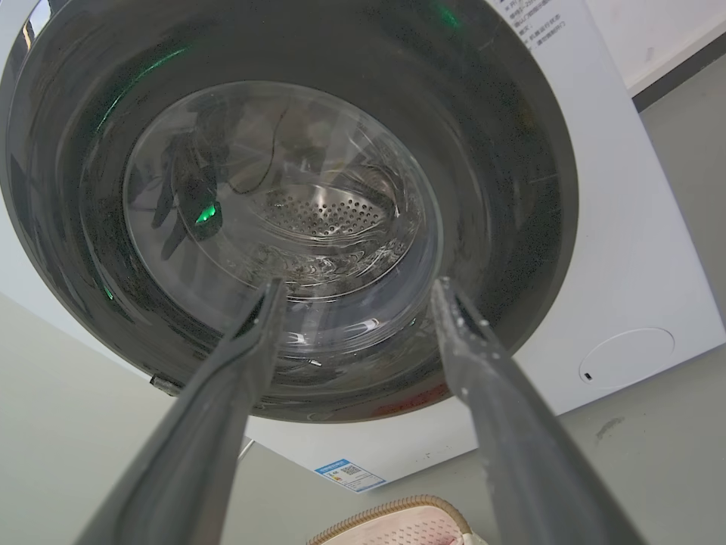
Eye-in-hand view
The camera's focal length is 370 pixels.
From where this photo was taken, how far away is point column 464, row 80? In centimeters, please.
~24.3 centimeters
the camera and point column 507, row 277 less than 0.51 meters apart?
yes
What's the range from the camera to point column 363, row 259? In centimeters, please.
~42.2 centimeters
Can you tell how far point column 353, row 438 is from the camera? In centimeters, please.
~57.1 centimeters
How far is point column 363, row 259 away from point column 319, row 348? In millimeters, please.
~122 millimeters
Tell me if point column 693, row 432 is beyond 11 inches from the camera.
yes
